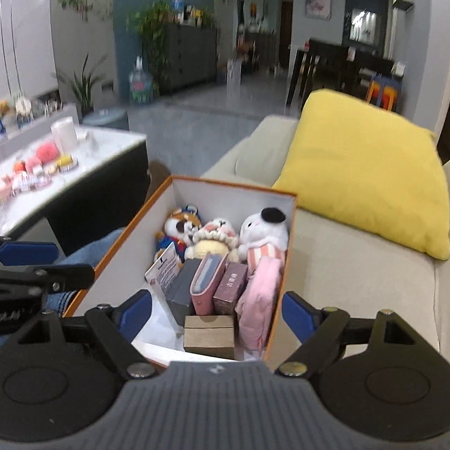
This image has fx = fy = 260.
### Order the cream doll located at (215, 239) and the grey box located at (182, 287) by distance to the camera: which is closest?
It looks like the grey box is nearer.

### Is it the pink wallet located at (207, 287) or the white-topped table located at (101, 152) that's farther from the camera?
It's the white-topped table.

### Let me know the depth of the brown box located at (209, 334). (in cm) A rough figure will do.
The camera is 27 cm from the brown box located at (209, 334).

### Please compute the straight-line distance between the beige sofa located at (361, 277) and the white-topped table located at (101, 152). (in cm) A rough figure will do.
Roughly 84 cm.

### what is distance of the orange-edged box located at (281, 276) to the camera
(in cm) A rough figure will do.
Roughly 28 cm.

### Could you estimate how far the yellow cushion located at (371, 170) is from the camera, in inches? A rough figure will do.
Roughly 18 in from the viewpoint.

